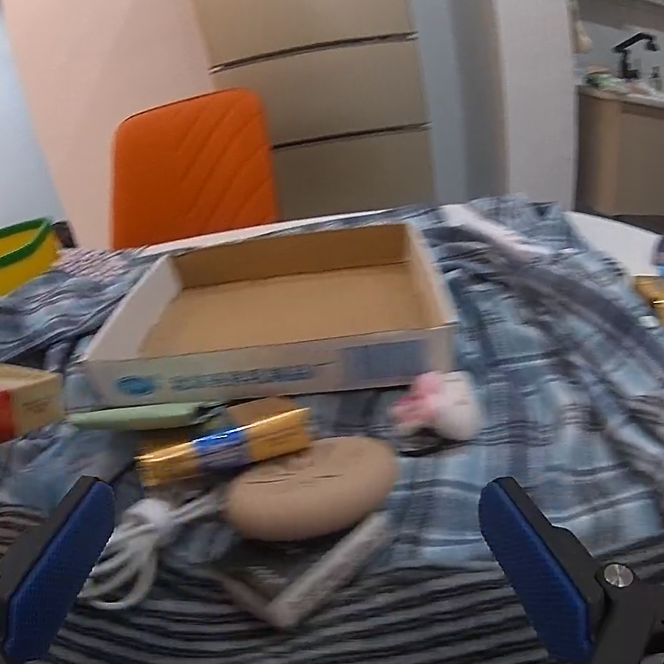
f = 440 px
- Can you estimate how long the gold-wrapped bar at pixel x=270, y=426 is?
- 8.8 centimetres.
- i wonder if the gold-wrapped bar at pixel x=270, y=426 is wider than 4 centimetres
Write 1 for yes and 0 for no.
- 0
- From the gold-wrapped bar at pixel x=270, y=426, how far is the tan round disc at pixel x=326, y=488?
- 5.0 centimetres.
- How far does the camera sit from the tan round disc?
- 17.2 centimetres.
